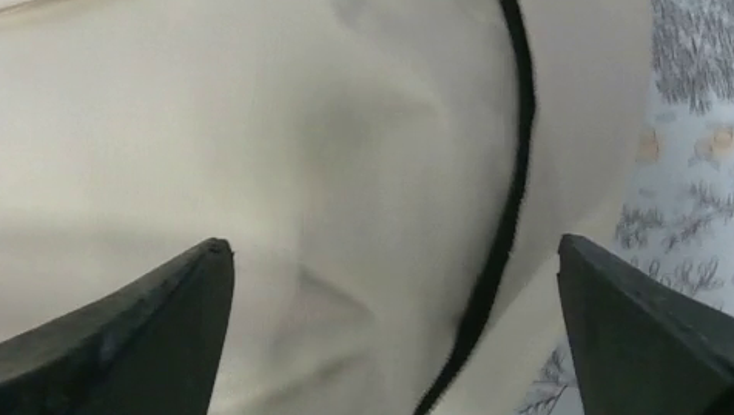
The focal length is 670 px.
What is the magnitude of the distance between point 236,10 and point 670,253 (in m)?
0.189

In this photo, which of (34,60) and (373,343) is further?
(34,60)

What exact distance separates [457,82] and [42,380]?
0.129 m

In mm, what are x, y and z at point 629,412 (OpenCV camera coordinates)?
(41, 32, 103)

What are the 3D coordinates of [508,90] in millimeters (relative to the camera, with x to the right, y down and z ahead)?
(40, -33, 184)

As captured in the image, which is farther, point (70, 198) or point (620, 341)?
point (70, 198)

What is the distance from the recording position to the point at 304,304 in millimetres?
182

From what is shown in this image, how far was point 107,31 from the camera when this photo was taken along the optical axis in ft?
0.715

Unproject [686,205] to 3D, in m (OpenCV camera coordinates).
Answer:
(0.128, -0.001, 0.260)

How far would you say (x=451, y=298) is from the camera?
0.610 ft

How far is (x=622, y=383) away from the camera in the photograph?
4.18 inches

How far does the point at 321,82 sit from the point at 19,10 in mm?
125

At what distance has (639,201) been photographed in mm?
266

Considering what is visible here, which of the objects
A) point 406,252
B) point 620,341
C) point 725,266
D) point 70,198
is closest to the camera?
point 620,341

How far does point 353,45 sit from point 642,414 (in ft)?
0.380

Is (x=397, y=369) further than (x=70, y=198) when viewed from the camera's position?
No

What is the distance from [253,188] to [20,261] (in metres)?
0.108

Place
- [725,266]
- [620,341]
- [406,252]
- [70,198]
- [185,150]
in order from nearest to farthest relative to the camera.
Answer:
[620,341]
[406,252]
[185,150]
[70,198]
[725,266]

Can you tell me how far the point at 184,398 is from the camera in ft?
0.394

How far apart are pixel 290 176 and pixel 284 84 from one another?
0.026 m

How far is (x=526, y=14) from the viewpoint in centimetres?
18.9

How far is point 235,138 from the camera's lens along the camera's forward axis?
0.195 m

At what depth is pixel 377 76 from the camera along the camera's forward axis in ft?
0.579
